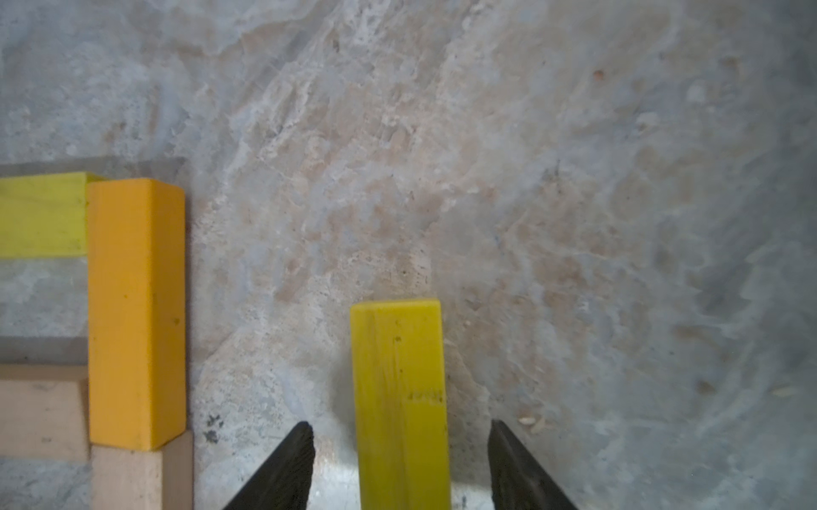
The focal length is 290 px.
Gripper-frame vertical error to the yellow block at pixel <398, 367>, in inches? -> Up by 0.9 in.
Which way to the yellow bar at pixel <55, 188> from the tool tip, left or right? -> Left.
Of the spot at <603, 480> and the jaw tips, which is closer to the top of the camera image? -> The jaw tips.
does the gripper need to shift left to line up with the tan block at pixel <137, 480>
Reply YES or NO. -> YES.
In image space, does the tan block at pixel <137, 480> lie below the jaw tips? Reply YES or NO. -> YES.
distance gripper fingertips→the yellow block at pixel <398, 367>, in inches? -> 0.9 in.
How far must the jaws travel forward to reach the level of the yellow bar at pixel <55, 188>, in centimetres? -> 5.0 cm.
